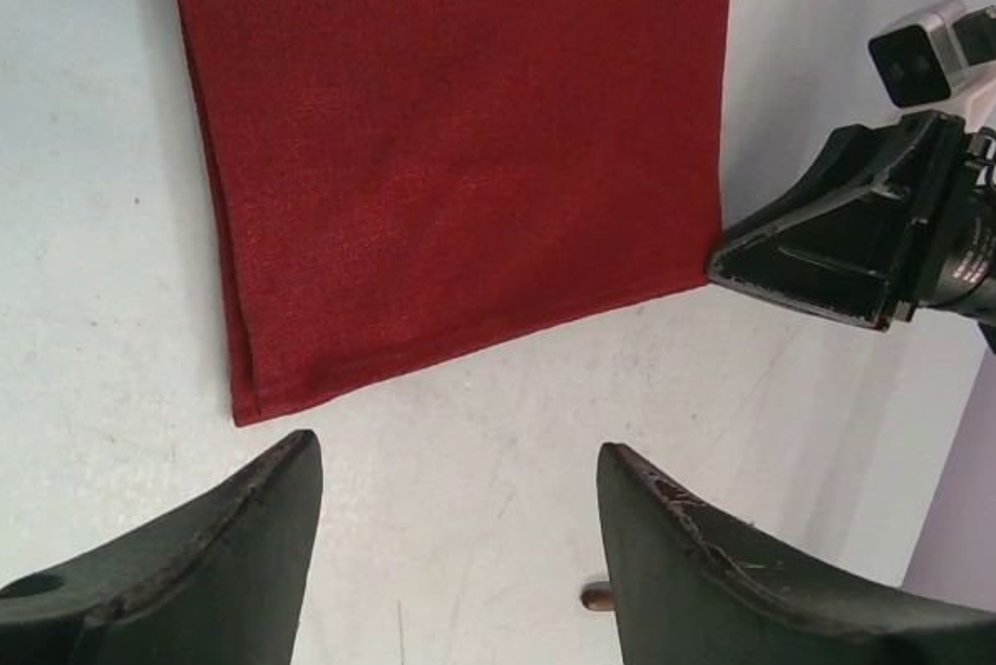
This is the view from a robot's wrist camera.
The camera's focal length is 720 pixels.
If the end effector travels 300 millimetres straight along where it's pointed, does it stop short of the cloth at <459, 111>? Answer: no
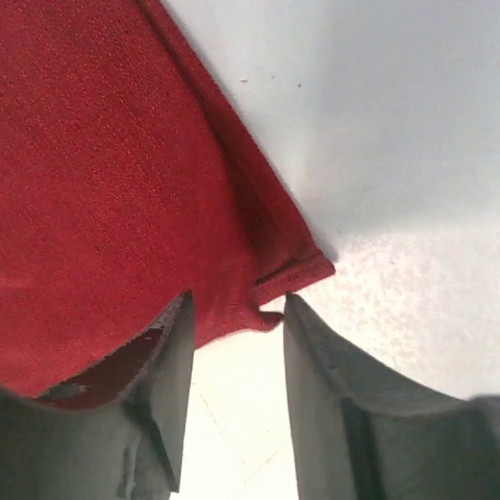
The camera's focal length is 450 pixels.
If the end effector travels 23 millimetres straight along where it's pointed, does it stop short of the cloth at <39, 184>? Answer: yes
